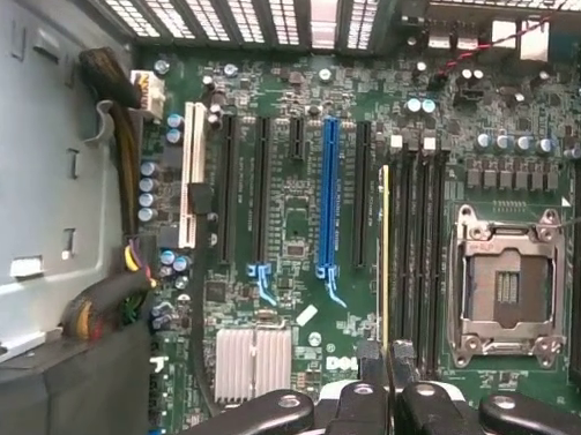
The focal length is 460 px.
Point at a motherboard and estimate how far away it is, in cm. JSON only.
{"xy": [397, 195], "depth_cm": 28.6}
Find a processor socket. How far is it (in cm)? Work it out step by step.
Pixel: (505, 265)
Edges: (505, 223), (505, 354)
Span in pixels = 354 − 223 = 131 px
Actual span ≈ 8.3 cm
Distance from the camera = focal length × actual span ÷ span in pixels = 460 × 8.3 ÷ 131 = 29.1 cm
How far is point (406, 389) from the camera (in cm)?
11.4
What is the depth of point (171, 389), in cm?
27.6
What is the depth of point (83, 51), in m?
0.215
